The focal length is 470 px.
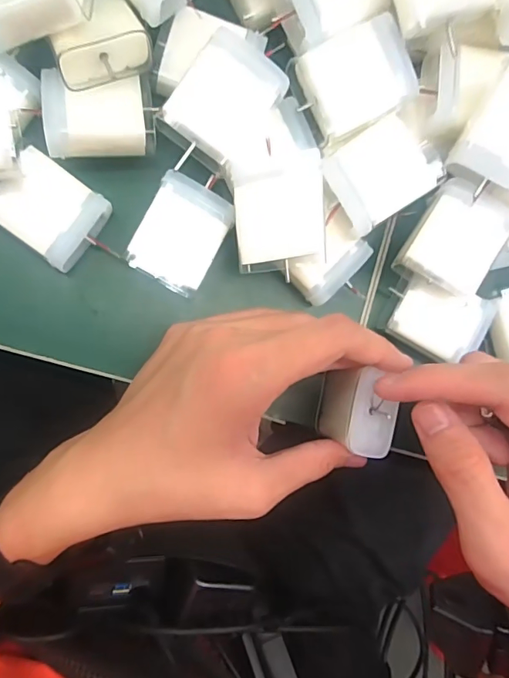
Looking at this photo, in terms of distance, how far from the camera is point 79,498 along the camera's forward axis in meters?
0.200

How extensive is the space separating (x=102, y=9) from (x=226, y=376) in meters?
0.178

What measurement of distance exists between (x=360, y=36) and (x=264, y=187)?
0.274 feet

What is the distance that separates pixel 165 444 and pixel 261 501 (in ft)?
0.169

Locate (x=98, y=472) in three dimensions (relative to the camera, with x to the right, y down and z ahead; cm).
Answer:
(-7.1, 6.1, 20.4)

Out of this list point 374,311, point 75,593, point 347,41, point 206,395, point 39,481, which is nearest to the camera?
point 206,395

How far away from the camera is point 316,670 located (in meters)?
0.387

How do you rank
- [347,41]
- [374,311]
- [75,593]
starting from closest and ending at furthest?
[347,41] < [374,311] < [75,593]

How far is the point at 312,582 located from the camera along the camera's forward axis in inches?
15.69

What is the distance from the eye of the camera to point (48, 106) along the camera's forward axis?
0.216m

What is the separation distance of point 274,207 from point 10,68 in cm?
13.8

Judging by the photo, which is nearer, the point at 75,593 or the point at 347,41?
the point at 347,41

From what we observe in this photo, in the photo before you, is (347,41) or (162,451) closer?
(162,451)

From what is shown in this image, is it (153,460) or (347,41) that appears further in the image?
(347,41)

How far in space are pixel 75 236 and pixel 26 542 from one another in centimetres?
14.5

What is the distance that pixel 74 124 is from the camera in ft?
0.714

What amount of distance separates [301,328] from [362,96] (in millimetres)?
123

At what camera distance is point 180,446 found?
194 millimetres

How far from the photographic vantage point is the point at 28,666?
0.912 feet

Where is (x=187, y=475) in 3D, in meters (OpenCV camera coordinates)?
(-0.029, 0.059, 0.196)

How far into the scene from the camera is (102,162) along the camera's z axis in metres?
0.234

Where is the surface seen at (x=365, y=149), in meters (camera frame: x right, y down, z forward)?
(0.051, -0.089, 0.240)

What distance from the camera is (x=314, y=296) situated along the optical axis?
0.832ft
